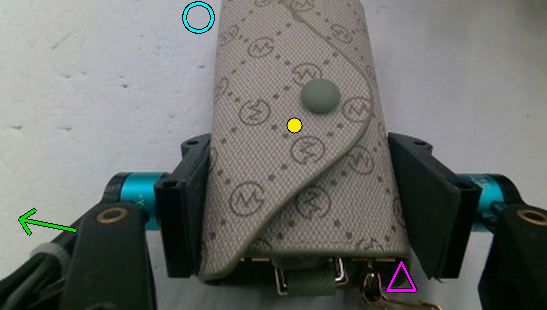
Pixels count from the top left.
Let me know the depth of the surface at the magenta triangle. 82 mm
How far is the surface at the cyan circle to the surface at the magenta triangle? 142 mm
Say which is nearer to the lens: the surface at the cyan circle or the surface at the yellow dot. the surface at the yellow dot
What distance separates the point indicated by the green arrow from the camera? 103 mm
